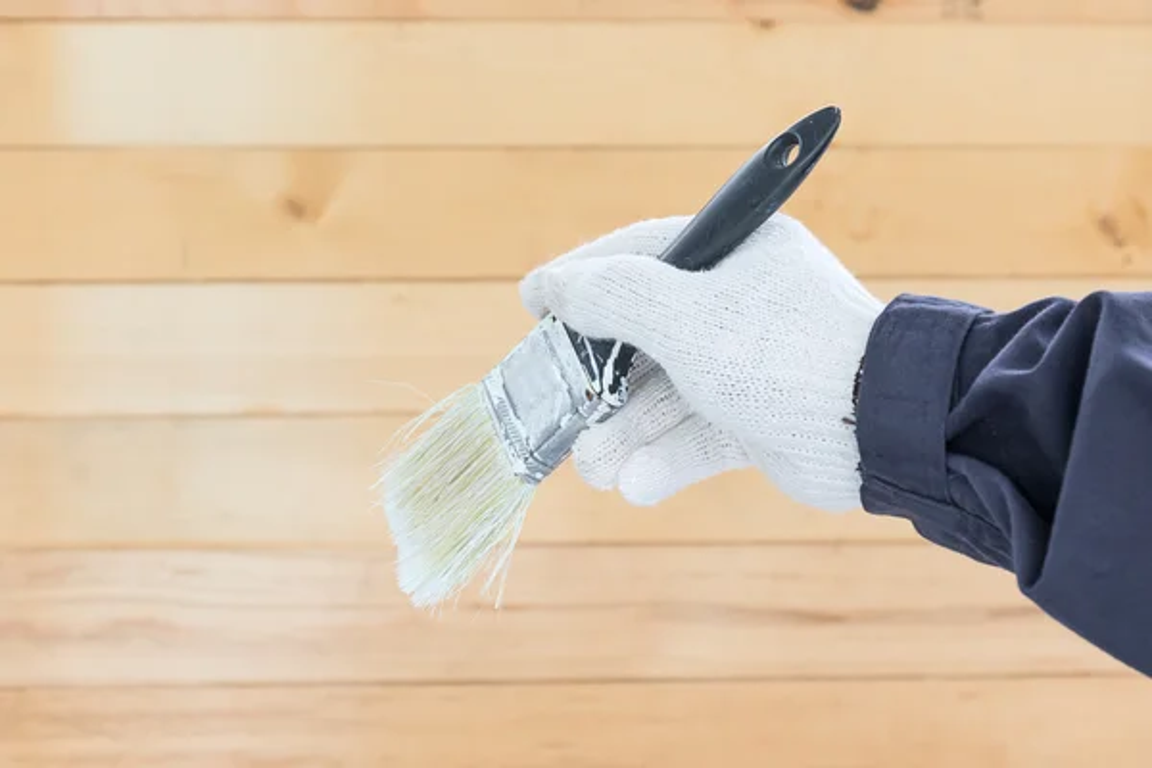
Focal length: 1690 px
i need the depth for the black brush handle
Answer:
About 21.5 inches
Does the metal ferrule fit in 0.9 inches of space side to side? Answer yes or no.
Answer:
No
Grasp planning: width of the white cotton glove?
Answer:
About 4.0 inches
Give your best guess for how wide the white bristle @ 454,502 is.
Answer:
About 2.0 inches
